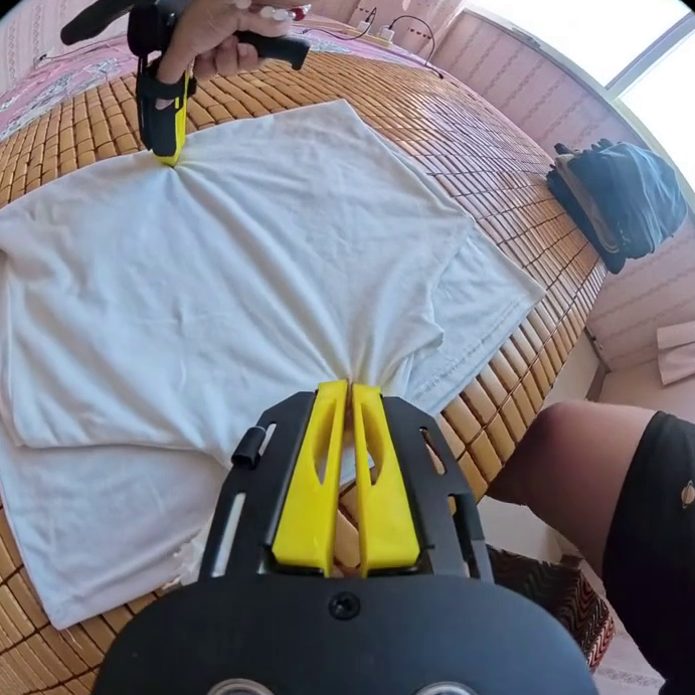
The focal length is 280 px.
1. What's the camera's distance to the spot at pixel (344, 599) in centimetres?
roughly 4.2 centimeters
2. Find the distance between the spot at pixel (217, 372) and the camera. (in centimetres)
roughly 15.5 centimeters
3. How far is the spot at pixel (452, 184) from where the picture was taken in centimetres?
roughly 32.9 centimeters
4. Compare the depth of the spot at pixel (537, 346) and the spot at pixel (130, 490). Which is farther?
the spot at pixel (537, 346)
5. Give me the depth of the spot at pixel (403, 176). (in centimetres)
roughly 28.6 centimeters
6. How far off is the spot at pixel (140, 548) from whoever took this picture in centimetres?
roughly 10.3 centimeters
